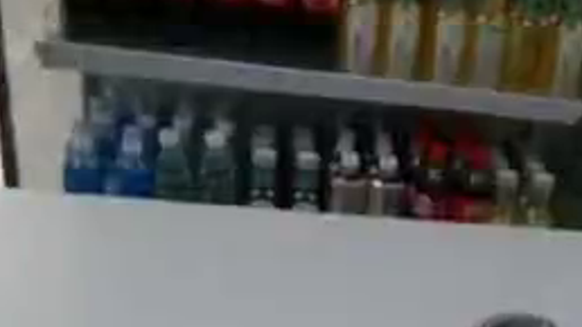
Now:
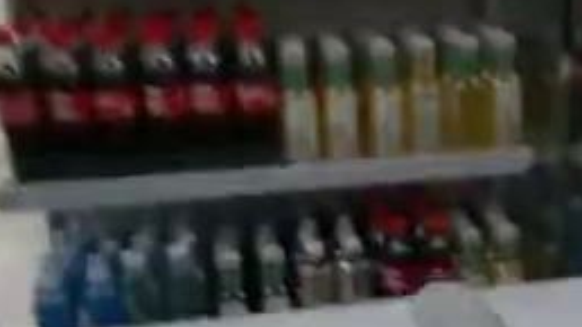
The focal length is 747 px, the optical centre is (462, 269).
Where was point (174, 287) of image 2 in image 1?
[206, 173]
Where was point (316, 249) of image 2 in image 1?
[352, 162]
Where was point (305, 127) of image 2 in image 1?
[364, 36]
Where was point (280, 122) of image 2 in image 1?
[341, 27]
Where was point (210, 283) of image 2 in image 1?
[242, 176]
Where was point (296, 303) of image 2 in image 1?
[324, 210]
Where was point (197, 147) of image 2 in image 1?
[252, 36]
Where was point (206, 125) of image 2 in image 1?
[265, 15]
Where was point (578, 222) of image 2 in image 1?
out of view
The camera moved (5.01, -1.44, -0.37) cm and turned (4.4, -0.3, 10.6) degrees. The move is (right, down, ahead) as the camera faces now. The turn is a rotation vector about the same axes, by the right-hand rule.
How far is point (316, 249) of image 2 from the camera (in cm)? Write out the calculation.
In image 1: (352, 162)
Lens distortion: small
Corrected for the turn = (352, 162) rotated by (-4.4, 0.3, -10.6) degrees = (344, 241)
Disparity in x = 344 − 316 = 28 px
Pixels from centre = 344 − 462 = -118 px
Depth = (focal length × move right − pixels from centre × move ahead) / disparity = (747 × 5.01 − (-118) × (-0.37)) / 28 = (3742.47 − 43.66) / 28 = 3698.81 / 28 = 132.1 cm
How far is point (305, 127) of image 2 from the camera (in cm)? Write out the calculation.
In image 1: (364, 36)
Lens distortion: small
Corrected for the turn = (364, 36) rotated by (-4.4, 0.3, -10.6) degrees = (335, 118)
Disparity in x = 335 − 305 = 30 px
Pixels from centre = 335 − 462 = -127 px
Depth = (focal length × move right − pixels from centre × move ahead) / disparity = (747 × 5.01 − (-127) × (-0.37)) / 30 = (3742.47 − 46.99) / 30 = 3695.48 / 30 = 123.2 cm
